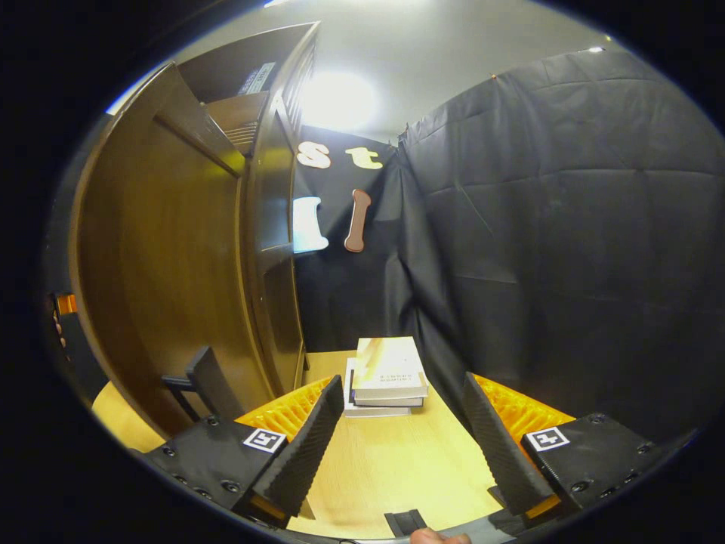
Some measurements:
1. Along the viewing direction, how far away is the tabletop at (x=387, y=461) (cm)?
It's roughly 33.8 cm from the lens.
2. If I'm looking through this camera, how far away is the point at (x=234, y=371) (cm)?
The camera is 21.9 cm from the point at (x=234, y=371).
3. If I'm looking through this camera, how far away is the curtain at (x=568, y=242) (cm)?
Estimated at 45.8 cm.
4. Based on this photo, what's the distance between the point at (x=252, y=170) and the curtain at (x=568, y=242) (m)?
Somewhere around 0.707 m.
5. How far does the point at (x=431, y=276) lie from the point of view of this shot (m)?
Depth: 1.076 m.
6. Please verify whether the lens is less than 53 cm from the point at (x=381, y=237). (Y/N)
N
